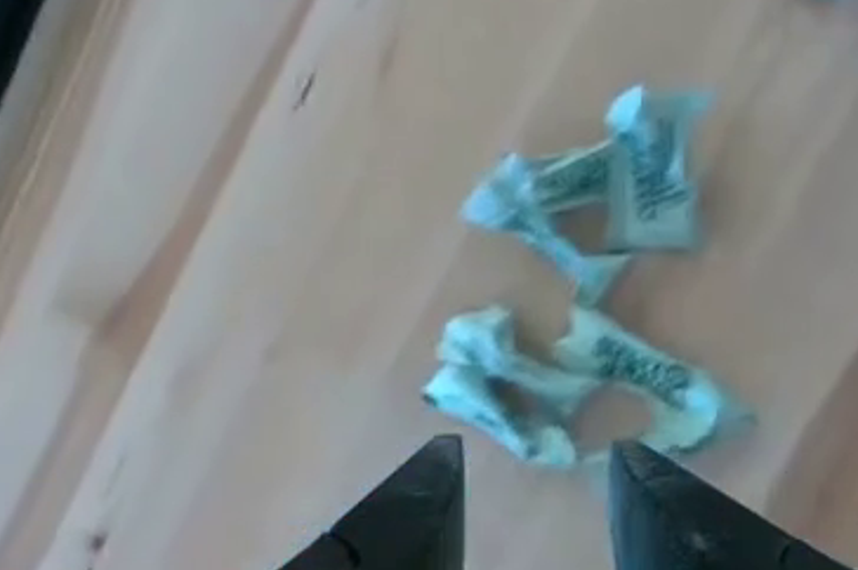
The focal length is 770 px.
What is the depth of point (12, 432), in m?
0.31
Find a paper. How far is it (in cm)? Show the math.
Pixel: (694, 411)
Edge pixels: (558, 342), (716, 431)
Span in pixels = sqrt((716 - 558)^2 + (431 - 342)^2) = 181 px
Real span: about 6.0 cm
Depth = focal length * real span / span in pixels = 770 * 6.0 / 181 = 25.5 cm
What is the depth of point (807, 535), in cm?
26.4
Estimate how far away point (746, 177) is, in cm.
25.5
